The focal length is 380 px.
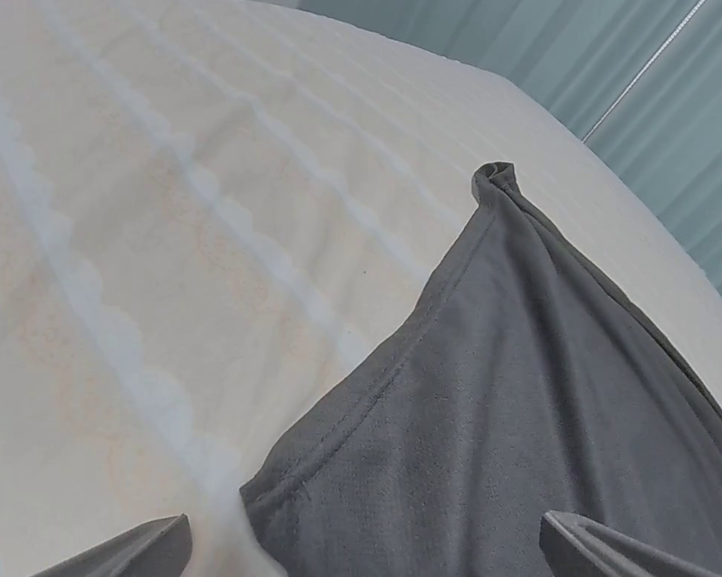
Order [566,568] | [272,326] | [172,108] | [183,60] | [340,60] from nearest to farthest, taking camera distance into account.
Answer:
[566,568], [272,326], [172,108], [183,60], [340,60]

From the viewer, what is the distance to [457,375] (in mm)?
168

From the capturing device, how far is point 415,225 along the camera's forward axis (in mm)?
249

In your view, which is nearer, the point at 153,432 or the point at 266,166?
the point at 153,432

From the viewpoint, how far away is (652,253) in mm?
600

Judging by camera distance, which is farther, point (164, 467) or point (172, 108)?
point (172, 108)

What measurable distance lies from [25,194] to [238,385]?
13.0cm

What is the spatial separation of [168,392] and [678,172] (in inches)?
66.39

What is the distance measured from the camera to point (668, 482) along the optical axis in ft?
0.626

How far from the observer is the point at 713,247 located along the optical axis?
114.0 centimetres

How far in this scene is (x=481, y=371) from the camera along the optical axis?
17.7 centimetres

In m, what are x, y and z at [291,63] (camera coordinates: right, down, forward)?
(-0.068, -0.225, 0.355)

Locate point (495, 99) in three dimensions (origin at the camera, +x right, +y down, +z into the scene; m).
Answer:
(0.282, -0.407, 0.756)

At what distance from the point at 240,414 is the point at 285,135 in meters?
0.195

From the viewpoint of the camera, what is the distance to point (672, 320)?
416mm

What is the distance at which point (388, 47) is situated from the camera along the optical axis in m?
0.621

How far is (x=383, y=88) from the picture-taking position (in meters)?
0.424

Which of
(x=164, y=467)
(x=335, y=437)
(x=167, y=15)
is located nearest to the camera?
(x=164, y=467)

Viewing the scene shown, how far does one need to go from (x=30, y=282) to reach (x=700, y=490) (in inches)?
16.52

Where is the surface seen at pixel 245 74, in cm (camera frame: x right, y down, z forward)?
(-9.4, -17.9, 29.3)

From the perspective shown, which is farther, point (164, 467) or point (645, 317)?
point (645, 317)

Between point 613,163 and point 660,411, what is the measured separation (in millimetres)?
1416

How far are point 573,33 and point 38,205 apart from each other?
5.689 ft
